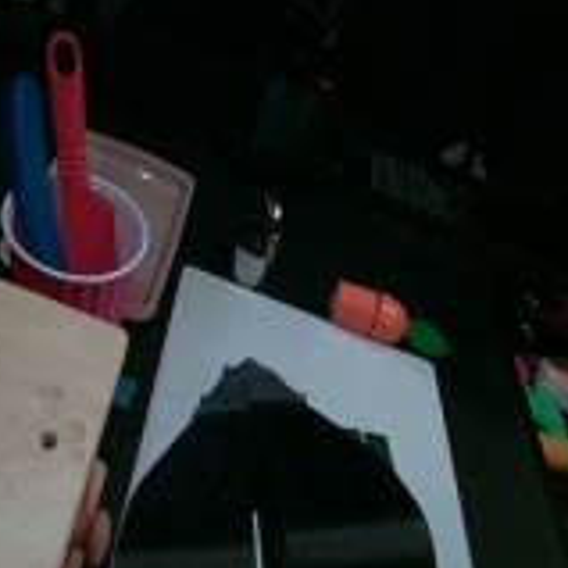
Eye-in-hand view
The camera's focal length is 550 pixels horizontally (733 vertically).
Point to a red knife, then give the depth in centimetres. (80, 123), 46.6 centimetres
